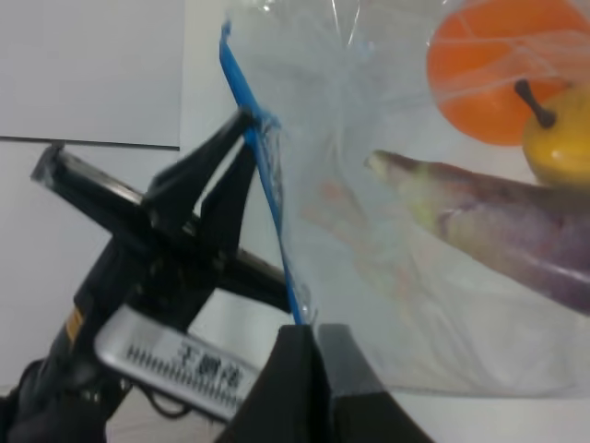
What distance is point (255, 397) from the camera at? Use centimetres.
8.8 centimetres.
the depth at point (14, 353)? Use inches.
34.4 inches.
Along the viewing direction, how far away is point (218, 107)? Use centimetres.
75.3 centimetres.
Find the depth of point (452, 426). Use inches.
15.7 inches.
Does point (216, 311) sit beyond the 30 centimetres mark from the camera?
Yes.
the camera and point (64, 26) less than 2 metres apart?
Yes.
